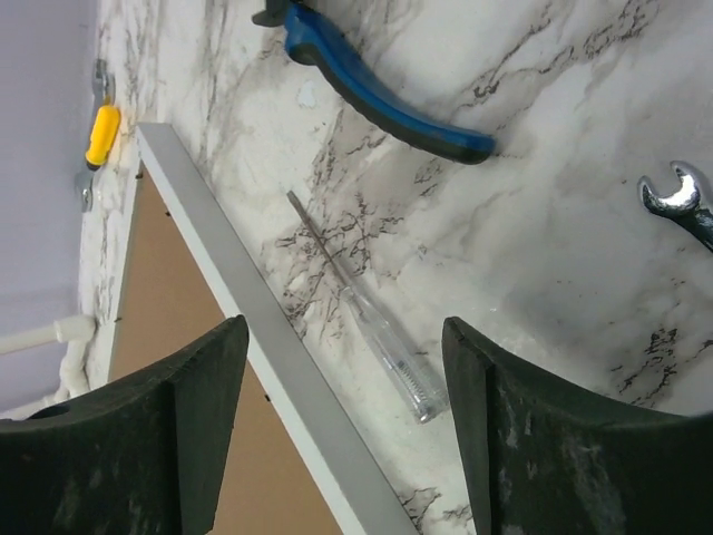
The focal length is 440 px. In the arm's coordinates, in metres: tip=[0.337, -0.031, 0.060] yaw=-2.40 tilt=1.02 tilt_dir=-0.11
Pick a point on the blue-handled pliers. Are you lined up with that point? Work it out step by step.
Blue-handled pliers: at (315, 41)
Where the gripper would land if lowered straight down: (428, 304)
Offset right in the picture ≈ -0.039 m
Offset up in the picture ≈ 0.106 m
Picture right, in the arm's axes = (cos(yaw), sin(yaw)) = (cos(-2.40), sin(-2.40)) = (-0.737, -0.675)
Picture up, in the arm's axes = (-sin(yaw), cos(yaw)) = (0.675, -0.737)
Move = offset right · picture right + offset up · picture up = -0.039 · (-0.737, -0.675) + 0.106 · (0.675, -0.737) = (0.100, -0.052) m
Target = tip + move = (0.337, -0.031) + (0.100, -0.052) = (0.437, -0.083) m
Length of the move = √(0.100² + (-0.052)²) = 0.113 m
Lined up (within 0.02 m)? 0.113 ≥ 0.02, so no
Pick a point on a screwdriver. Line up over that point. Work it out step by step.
Screwdriver: at (417, 381)
Where the gripper would land if lowered straight down: (428, 304)
Offset right in the picture ≈ -0.006 m
Offset up in the picture ≈ -0.035 m
Picture right, in the arm's axes = (cos(yaw), sin(yaw)) = (cos(-2.40), sin(-2.40)) = (-0.737, -0.675)
Picture up, in the arm's axes = (-sin(yaw), cos(yaw)) = (0.675, -0.737)
Move = offset right · picture right + offset up · picture up = -0.006 · (-0.737, -0.675) + (-0.035) · (0.675, -0.737) = (-0.019, 0.030) m
Target = tip + move = (0.337, -0.031) + (-0.019, 0.030) = (0.318, -0.001) m
Length of the move = √((-0.019)² + 0.030²) = 0.036 m
Lined up already (within 0.02 m)? 0.036 ≥ 0.02, so no
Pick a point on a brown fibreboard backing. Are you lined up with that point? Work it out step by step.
Brown fibreboard backing: at (271, 496)
Where the gripper would land if lowered straight down: (428, 304)
Offset right in the picture ≈ -0.113 m
Offset up in the picture ≈ -0.143 m
Picture right, in the arm's axes = (cos(yaw), sin(yaw)) = (cos(-2.40), sin(-2.40)) = (-0.737, -0.675)
Picture up, in the arm's axes = (-sin(yaw), cos(yaw)) = (0.675, -0.737)
Move = offset right · picture right + offset up · picture up = -0.113 · (-0.737, -0.675) + (-0.143) · (0.675, -0.737) = (-0.013, 0.182) m
Target = tip + move = (0.337, -0.031) + (-0.013, 0.182) = (0.324, 0.151) m
Length of the move = √((-0.013)² + 0.182²) = 0.182 m
Lined up (within 0.02 m)? 0.182 ≥ 0.02, so no
